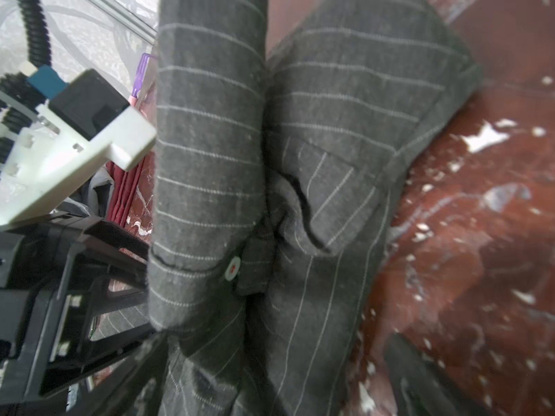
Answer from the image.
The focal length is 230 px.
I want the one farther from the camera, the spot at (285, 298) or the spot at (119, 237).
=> spot at (119, 237)
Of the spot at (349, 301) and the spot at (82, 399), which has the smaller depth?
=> spot at (82, 399)
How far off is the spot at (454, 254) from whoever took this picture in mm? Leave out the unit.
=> 91
